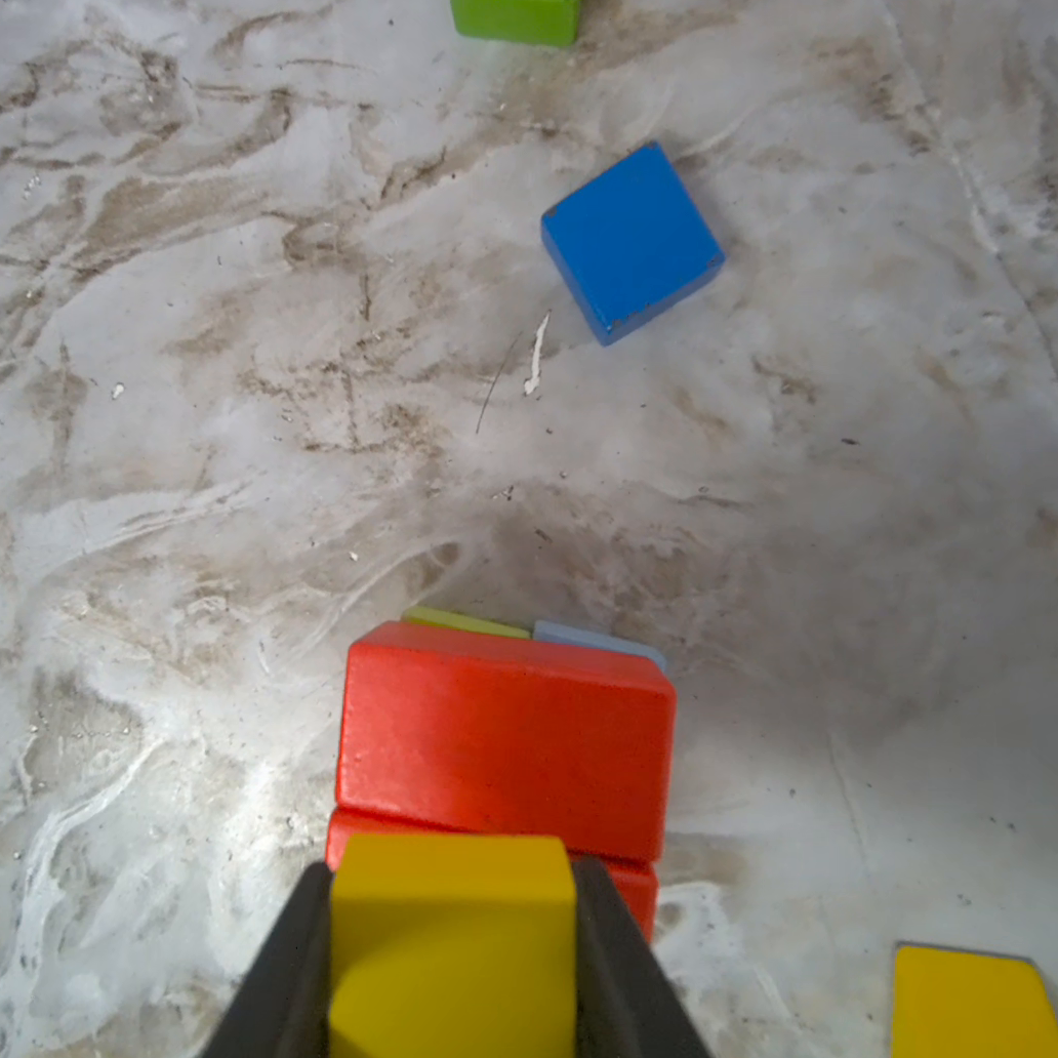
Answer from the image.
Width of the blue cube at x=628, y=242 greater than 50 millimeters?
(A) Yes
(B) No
B
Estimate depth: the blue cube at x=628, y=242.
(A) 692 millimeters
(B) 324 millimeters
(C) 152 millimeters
C
